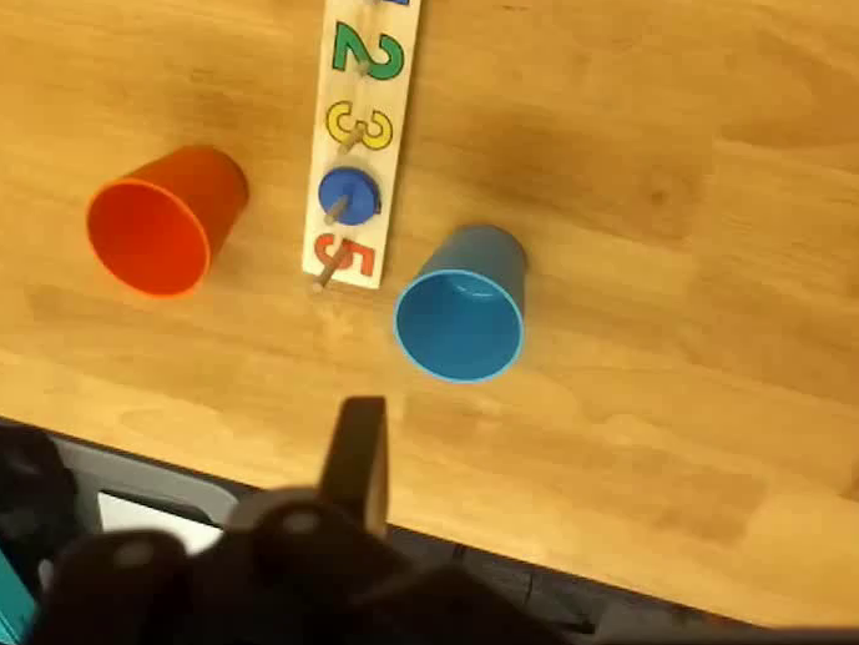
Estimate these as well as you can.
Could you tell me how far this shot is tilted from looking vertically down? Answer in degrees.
35
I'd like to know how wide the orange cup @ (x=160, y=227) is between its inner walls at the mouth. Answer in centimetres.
7
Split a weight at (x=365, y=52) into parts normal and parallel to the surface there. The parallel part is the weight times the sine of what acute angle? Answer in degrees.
2
